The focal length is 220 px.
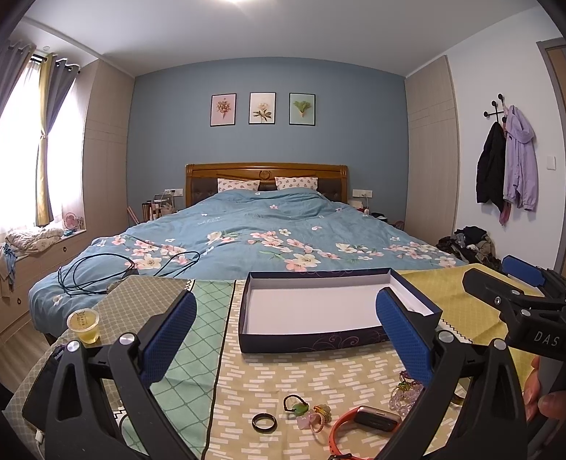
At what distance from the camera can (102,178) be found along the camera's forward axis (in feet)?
6.166

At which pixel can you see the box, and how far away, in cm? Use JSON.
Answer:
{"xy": [330, 309], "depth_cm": 34.8}

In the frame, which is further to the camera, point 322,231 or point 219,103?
point 219,103

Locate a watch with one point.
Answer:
(368,422)

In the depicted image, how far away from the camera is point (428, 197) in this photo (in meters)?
2.083

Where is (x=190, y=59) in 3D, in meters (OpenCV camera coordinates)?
(-1.141, -2.079, 1.966)

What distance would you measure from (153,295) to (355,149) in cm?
253.9

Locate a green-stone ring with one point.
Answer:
[297, 406]

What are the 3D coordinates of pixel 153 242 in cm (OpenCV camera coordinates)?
(-64.4, 6.2, 97.9)

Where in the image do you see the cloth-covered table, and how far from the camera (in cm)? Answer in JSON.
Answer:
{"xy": [269, 375], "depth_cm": 21.4}

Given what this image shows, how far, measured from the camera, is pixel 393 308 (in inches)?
3.50

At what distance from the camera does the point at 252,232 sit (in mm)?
976

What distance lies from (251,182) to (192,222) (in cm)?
108.7

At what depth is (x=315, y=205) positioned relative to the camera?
1.935 meters

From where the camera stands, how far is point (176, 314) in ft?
0.280

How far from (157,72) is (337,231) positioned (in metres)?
2.975

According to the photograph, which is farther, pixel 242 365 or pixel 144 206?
pixel 144 206

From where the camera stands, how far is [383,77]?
85.77 inches

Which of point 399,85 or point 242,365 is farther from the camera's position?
point 399,85

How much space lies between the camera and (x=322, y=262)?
736mm

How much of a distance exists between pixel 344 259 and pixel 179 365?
0.685 meters

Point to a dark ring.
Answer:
(265, 422)
